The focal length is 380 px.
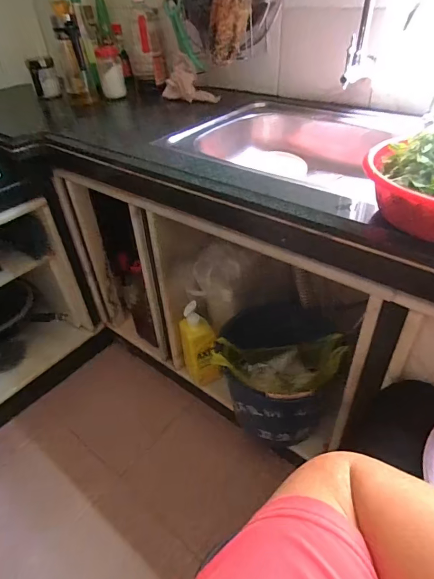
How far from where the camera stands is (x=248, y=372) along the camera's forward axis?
3.127 feet

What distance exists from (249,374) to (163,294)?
0.31 metres

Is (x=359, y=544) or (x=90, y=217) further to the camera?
(x=90, y=217)

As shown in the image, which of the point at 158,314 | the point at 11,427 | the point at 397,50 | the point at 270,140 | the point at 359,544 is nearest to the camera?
the point at 359,544

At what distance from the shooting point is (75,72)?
3.370 feet

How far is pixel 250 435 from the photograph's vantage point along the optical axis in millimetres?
1047

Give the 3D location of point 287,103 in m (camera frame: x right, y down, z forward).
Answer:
(0.179, -0.474, 0.964)

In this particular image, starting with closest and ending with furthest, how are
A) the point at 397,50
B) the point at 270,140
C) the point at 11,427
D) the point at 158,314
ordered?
1. the point at 397,50
2. the point at 270,140
3. the point at 158,314
4. the point at 11,427

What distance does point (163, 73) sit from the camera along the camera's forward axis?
1085mm

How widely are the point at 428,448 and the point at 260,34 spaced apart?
98.3cm

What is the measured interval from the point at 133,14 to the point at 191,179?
702 millimetres

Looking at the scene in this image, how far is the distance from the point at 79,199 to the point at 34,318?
20.19 inches

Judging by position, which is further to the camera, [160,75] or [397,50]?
[160,75]

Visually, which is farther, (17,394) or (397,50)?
(17,394)

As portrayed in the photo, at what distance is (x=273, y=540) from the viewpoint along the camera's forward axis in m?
0.18

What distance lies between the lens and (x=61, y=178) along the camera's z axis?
1.00 meters

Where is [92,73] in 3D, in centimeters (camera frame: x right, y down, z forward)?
(-34.0, -59.0, 103.6)

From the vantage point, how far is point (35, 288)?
1.34 meters

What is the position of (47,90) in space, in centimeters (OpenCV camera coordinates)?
(-49.4, -58.2, 110.4)

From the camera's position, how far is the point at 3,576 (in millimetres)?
1038

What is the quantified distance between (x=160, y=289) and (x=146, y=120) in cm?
63.0

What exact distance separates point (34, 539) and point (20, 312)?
27.72 inches

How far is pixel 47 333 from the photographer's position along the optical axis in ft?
4.46
